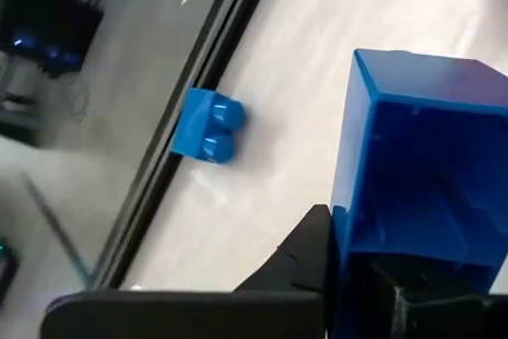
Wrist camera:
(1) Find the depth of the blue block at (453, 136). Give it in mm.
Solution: 104 mm
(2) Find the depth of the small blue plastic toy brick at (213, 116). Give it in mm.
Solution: 312 mm
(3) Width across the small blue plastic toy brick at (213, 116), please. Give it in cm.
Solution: 5.2 cm
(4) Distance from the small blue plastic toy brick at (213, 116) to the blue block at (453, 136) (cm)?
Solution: 24.1 cm
